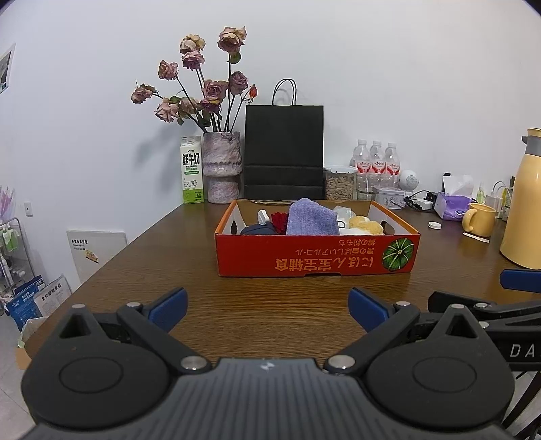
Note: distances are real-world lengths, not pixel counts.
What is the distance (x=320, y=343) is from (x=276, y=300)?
3.69 inches

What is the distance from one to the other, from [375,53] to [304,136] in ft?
1.526

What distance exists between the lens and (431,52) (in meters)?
0.680

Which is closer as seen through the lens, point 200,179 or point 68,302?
point 68,302

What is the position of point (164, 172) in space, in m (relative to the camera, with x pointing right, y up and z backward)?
(-0.404, 0.212, -0.912)

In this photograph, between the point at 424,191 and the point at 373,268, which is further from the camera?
the point at 424,191

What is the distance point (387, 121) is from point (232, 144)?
57.1 cm

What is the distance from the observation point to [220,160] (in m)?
0.772

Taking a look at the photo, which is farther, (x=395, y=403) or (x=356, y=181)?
(x=356, y=181)

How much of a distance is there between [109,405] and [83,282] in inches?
58.96

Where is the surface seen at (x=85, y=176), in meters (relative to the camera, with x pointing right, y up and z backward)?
(-0.848, 0.234, -0.927)

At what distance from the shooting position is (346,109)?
2.640 ft

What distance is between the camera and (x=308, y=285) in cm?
35.7

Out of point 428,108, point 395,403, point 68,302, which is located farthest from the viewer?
point 428,108

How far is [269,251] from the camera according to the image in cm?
36.0

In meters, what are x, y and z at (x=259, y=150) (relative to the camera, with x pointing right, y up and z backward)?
(-0.028, 0.241, -0.771)

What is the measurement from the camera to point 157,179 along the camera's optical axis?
3.026 ft

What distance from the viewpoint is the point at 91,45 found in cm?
71.6

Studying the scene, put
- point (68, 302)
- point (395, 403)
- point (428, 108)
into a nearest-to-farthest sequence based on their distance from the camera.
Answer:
point (395, 403) → point (68, 302) → point (428, 108)

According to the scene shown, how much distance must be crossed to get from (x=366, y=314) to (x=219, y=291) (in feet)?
0.857

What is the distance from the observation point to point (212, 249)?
0.482 metres

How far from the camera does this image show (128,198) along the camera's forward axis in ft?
3.128

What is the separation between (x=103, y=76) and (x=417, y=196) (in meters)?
1.408
